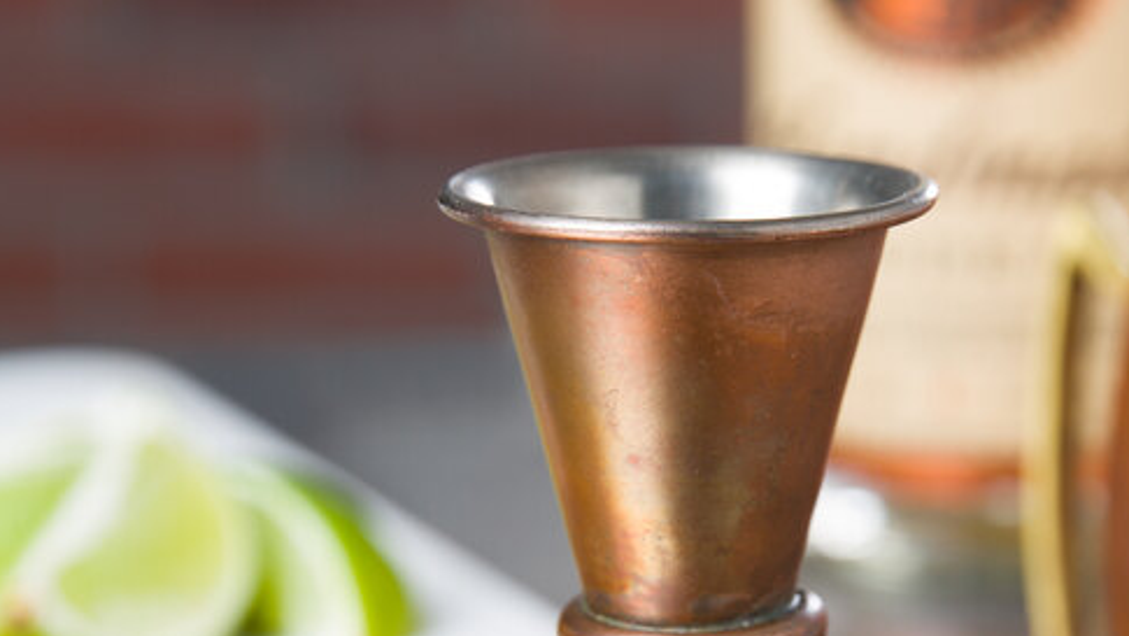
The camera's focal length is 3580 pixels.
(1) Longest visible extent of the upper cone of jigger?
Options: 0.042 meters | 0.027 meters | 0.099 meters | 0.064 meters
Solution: 0.042 meters
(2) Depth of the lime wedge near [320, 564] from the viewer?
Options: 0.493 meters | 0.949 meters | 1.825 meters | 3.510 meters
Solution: 0.493 meters
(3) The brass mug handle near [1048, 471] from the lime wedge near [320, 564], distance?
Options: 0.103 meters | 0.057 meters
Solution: 0.103 meters
